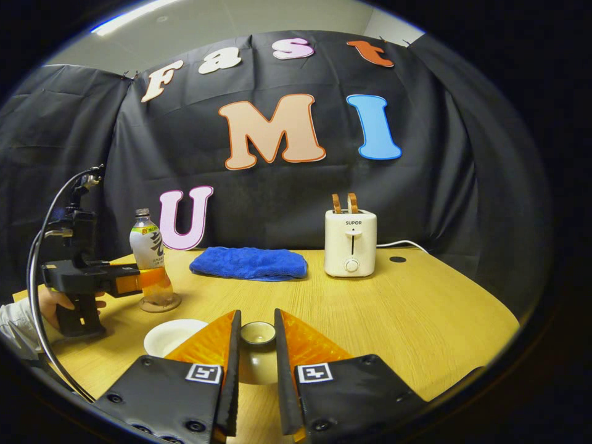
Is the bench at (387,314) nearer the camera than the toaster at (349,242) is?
yes
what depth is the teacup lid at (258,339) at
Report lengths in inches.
4.3 inches
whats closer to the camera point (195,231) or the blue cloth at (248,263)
the blue cloth at (248,263)
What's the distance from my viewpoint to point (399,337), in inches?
8.3 inches
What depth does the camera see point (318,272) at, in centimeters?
52.7 centimeters
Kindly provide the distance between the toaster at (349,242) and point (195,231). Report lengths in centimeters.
66.1 centimeters
